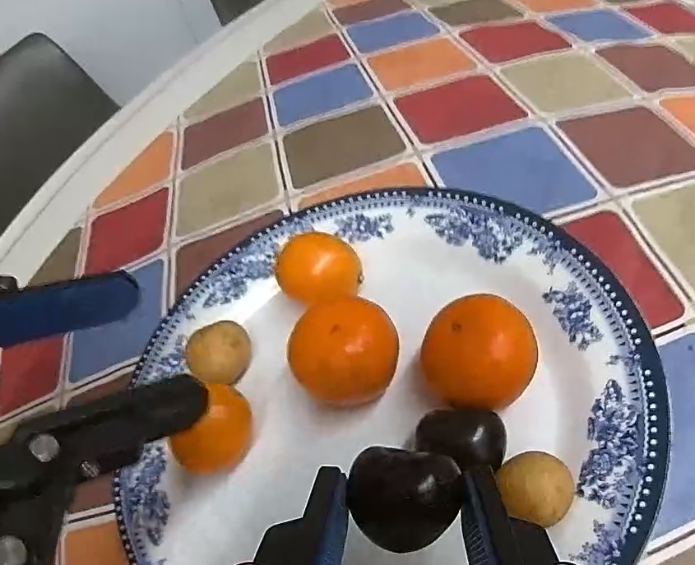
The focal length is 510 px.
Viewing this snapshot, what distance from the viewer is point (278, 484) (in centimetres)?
17.8

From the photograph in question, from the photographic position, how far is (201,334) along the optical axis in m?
0.204

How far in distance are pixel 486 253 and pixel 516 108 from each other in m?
0.127

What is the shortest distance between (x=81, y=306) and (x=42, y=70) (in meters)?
0.752

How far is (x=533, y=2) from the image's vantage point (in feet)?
1.266

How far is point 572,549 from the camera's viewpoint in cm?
12.7

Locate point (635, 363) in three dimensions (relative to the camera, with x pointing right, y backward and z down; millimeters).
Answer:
(100, -155, 26)

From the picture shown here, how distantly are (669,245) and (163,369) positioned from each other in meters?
0.237

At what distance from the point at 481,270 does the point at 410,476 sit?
0.120m

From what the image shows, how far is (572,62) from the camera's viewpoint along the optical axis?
0.306m

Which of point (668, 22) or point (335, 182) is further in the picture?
point (668, 22)

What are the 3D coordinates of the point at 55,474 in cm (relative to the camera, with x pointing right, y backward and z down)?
(-6.8, -9.6, 4.0)

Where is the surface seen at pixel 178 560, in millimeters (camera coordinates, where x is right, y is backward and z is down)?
(-66, -161, 100)

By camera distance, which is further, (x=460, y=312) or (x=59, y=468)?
(x=460, y=312)

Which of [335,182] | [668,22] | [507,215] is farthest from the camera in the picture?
[668,22]

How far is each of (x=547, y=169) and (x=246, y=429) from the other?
192 mm

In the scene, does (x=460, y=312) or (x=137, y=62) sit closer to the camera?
(x=460, y=312)

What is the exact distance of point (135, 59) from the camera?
930 millimetres

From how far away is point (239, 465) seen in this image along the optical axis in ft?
0.613

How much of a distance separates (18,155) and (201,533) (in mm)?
754

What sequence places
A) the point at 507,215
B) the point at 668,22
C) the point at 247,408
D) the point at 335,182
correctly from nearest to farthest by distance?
the point at 247,408
the point at 507,215
the point at 335,182
the point at 668,22

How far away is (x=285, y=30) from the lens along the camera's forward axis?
46.5 centimetres

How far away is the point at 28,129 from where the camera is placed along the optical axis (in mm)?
674
